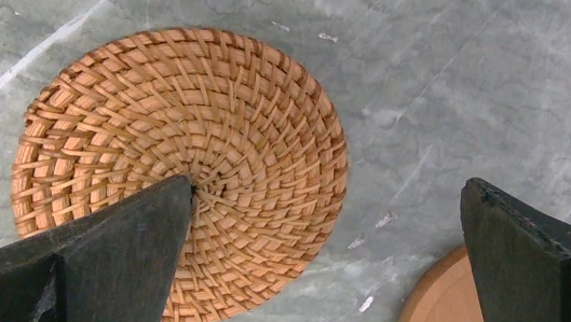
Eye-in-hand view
Q1. Check: the surface at (533, 274) nearer than 5 centimeters to camera?
A1. no

Q2. Range to the surface at (321, 198) (centimetres)?
A2. 17.2 centimeters

Q3. Work out how far the surface at (126, 185) is from the camera's viewpoint. Answer in centimetres.
A3. 15.4 centimeters

Q4. From the surface at (454, 147), how far is the surface at (126, 185) (centimetres)?
A4. 12.6 centimeters

Q5. Estimate the camera's range to the surface at (454, 147). Answer in centimetres.
A5. 19.0 centimeters

Q6. I need the actual distance from the surface at (512, 246) to the surface at (533, 274), not the on-screen one. Answer in centimetres.
A6. 1.2 centimeters

Q7. hey which is further back, the surface at (512, 246) or the surface at (470, 129)
A7. the surface at (470, 129)

Q8. Any idea how far the surface at (470, 129) is from the surface at (517, 80) (centimetres)?
A8. 3.0 centimeters

